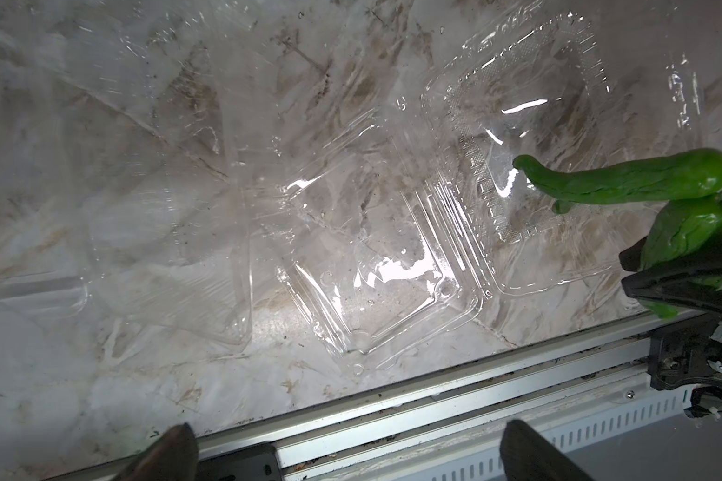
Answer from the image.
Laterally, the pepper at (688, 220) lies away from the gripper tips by 16.2 cm to the right.
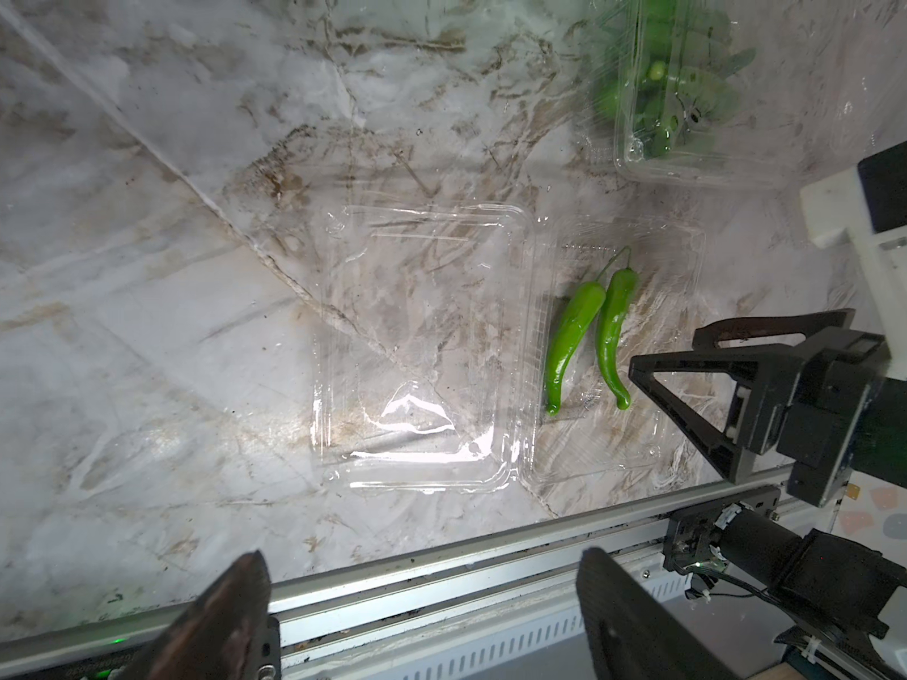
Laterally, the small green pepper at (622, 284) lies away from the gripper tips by 15.6 cm to the right.
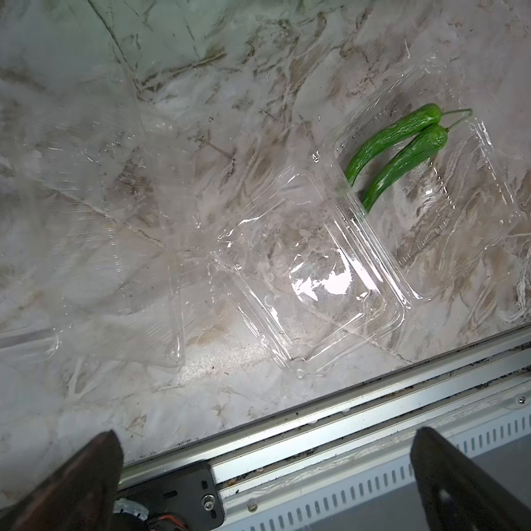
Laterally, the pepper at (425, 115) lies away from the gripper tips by 14.5 cm to the right.
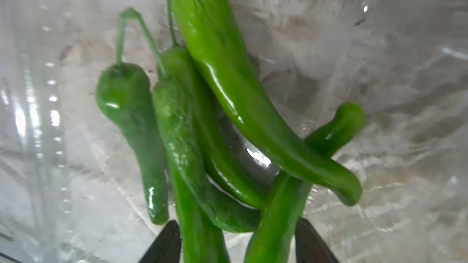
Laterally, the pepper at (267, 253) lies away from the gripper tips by 1.1 cm to the right.
